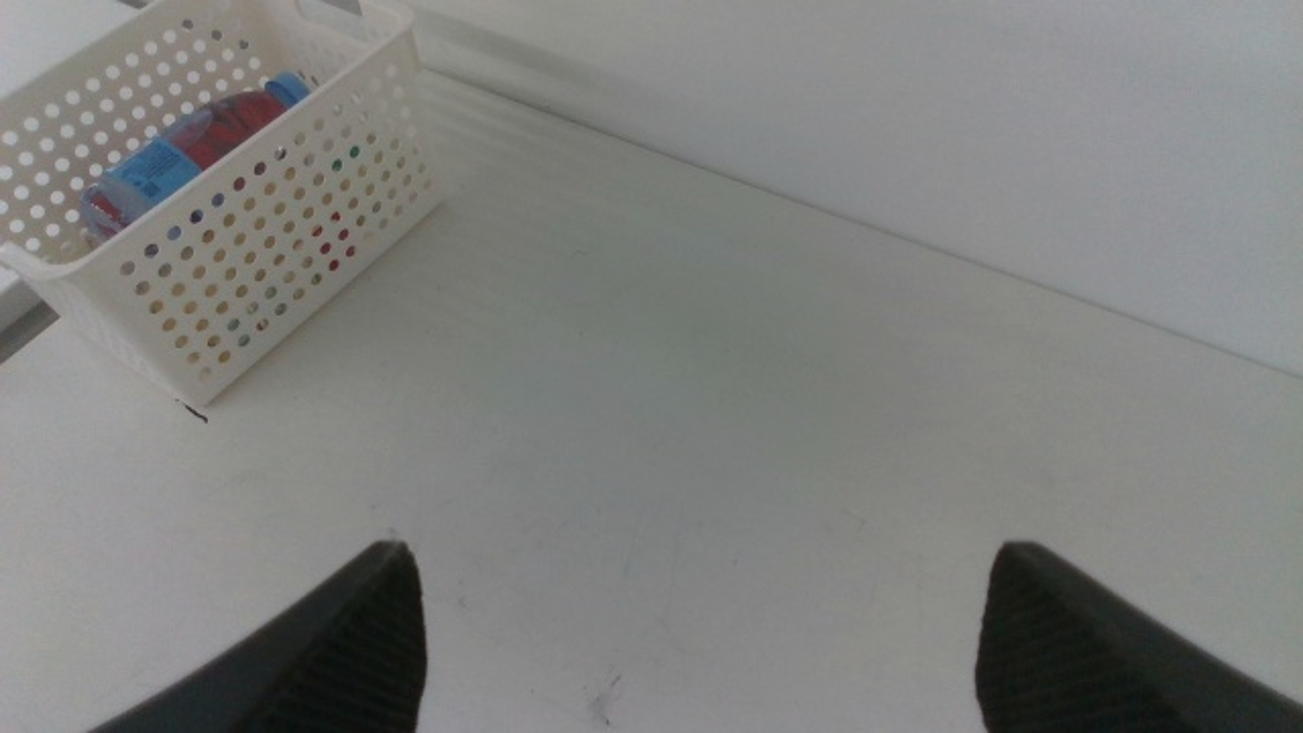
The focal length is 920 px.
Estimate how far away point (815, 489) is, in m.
0.521
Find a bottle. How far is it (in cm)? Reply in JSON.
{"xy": [133, 186], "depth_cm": 56.8}
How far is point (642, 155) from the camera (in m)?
0.698
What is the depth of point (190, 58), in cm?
64.4
